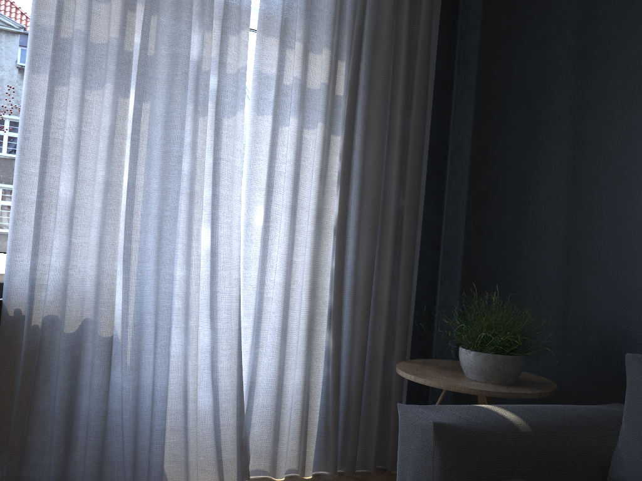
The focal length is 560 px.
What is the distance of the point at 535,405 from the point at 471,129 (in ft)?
5.35

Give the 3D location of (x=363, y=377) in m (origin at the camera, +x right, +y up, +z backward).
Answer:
(0.20, -0.61, -2.64)

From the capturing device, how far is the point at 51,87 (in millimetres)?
2120

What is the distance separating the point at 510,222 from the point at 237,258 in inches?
49.5

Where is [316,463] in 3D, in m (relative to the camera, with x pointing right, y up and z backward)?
(-0.02, -1.01, -2.61)

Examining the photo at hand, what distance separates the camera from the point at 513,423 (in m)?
1.58

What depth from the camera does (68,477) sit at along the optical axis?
7.17 ft

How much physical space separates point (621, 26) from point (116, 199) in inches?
80.9

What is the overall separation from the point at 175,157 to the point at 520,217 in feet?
5.03

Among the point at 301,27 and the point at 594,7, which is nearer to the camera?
the point at 594,7

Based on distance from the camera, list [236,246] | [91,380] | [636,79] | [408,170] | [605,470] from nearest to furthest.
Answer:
[605,470] < [636,79] < [91,380] < [236,246] < [408,170]

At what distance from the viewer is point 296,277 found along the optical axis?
2.51 m

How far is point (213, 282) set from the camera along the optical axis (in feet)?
7.66

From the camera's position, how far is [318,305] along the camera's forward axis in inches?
100

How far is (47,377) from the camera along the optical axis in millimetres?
2168

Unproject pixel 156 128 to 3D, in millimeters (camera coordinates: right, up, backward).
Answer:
(-684, 504, -2310)

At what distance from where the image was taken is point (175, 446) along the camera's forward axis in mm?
2307

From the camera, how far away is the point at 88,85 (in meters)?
2.17

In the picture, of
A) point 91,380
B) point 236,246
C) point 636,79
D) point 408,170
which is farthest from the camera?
point 408,170

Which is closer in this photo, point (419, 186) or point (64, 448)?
point (64, 448)

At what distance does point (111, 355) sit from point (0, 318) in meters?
0.43

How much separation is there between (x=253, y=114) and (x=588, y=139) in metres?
1.39

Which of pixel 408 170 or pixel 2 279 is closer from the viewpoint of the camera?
pixel 2 279
